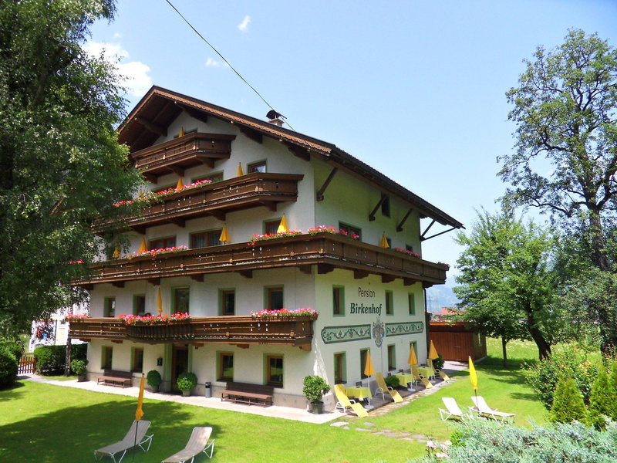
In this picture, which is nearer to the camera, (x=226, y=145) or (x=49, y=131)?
(x=49, y=131)

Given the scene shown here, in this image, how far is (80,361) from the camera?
79.3 feet

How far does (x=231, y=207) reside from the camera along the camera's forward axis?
19.0m

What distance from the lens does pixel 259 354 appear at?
17.9 meters

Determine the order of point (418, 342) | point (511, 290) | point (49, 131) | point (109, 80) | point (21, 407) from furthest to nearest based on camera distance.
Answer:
1. point (418, 342)
2. point (511, 290)
3. point (21, 407)
4. point (109, 80)
5. point (49, 131)

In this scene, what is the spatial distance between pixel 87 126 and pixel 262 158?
788 centimetres

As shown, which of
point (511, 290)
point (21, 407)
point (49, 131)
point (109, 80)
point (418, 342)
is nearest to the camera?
point (49, 131)

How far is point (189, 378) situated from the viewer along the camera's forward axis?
63.4 ft

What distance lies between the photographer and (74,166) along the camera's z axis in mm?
12195

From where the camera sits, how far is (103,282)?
22.9 m

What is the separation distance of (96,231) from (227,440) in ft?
34.6

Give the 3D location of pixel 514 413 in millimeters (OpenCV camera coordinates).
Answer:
(7144, 6340, 14578)

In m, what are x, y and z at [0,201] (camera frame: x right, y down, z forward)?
(-7.78, -0.75, 10.59)

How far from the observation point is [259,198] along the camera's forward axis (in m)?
17.5

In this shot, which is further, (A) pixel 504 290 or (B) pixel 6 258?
(A) pixel 504 290

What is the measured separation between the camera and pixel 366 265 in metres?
18.1

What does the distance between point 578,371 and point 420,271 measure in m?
10.7

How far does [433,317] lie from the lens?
1689 inches

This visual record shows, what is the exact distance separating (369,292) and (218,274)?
7375 millimetres

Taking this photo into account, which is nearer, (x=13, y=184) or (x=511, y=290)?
(x=13, y=184)

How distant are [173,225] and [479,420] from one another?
18635 millimetres

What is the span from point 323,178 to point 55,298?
11.0 m

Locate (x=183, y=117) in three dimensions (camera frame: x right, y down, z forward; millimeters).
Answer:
(-6928, -6289, 23188)
